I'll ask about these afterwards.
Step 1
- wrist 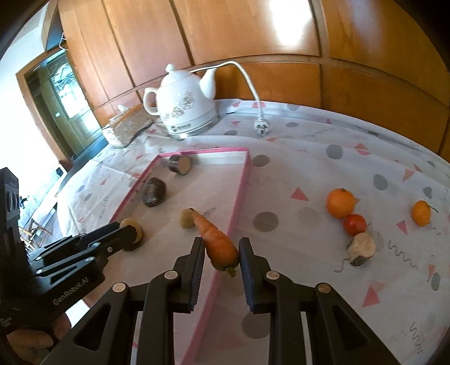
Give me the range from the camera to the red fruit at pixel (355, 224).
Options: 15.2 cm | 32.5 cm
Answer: 15.2 cm
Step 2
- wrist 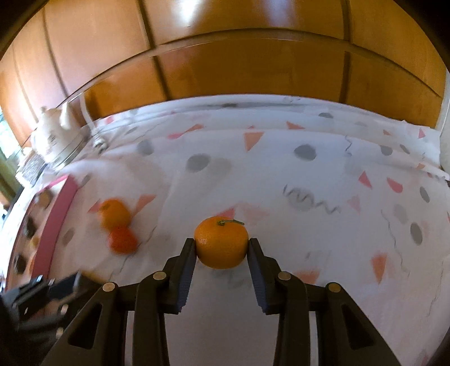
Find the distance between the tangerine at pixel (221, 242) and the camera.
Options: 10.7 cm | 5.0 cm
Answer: 10.7 cm
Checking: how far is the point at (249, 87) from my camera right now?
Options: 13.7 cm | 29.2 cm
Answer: 29.2 cm
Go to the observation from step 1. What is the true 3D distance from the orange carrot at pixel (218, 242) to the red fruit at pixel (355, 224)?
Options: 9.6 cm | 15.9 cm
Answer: 15.9 cm
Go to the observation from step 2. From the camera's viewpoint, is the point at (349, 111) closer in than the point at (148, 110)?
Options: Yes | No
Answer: Yes
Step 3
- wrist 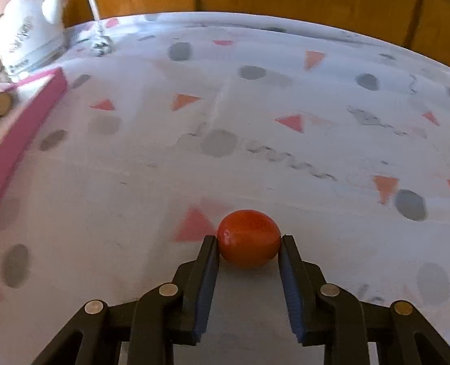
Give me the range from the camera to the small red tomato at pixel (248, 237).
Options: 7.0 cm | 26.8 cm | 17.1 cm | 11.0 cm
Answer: 11.0 cm
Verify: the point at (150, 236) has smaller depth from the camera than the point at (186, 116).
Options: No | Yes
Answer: Yes
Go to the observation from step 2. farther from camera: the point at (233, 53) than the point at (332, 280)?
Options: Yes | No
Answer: Yes
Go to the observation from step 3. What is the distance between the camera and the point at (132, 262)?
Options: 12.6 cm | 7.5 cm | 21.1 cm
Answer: 12.6 cm
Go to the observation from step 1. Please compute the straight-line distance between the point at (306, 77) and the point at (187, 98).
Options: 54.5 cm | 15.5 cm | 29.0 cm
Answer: 29.0 cm
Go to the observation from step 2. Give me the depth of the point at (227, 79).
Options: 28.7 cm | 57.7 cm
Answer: 28.7 cm
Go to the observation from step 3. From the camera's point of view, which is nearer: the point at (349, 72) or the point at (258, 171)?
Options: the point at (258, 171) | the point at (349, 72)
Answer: the point at (258, 171)
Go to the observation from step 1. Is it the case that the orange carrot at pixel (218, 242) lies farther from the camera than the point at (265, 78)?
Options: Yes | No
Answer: No
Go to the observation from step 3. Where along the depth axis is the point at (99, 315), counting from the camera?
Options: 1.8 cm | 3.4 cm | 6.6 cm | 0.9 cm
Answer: 6.6 cm
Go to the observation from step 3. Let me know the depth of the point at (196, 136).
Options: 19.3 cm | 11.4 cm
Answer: 19.3 cm
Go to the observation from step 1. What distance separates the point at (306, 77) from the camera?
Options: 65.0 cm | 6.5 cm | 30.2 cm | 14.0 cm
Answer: 30.2 cm
